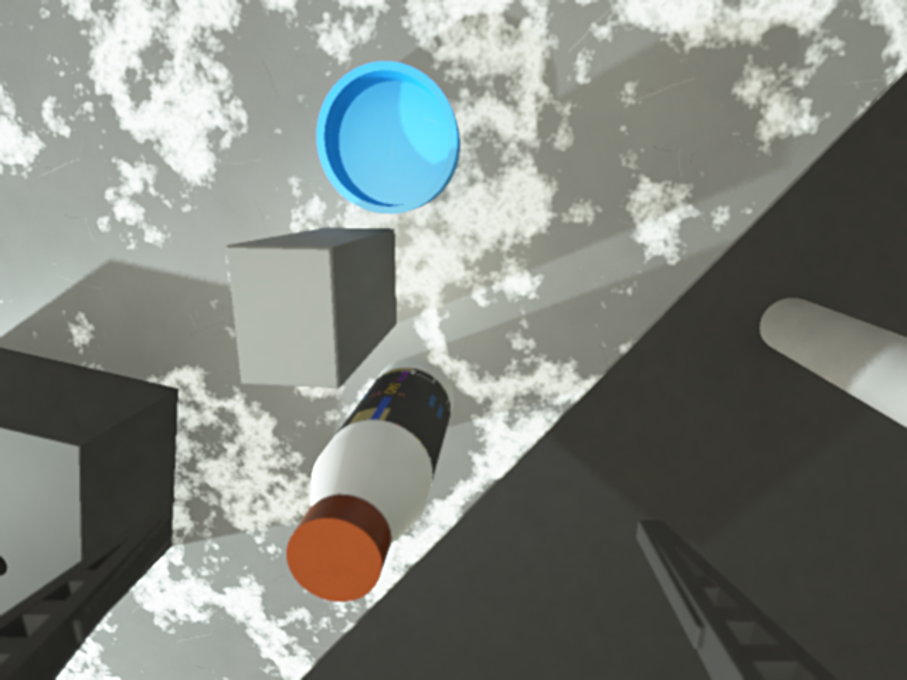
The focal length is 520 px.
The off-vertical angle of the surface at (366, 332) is 0°.
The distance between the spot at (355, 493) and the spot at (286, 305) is 7 cm.
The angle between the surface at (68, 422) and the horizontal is 90°.
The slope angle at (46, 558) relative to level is 0°.
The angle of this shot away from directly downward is 17°.
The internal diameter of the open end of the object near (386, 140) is 6 cm.
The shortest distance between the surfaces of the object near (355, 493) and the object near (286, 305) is 2 cm.
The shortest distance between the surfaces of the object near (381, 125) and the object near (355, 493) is 8 cm.
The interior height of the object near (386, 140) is 2 cm.
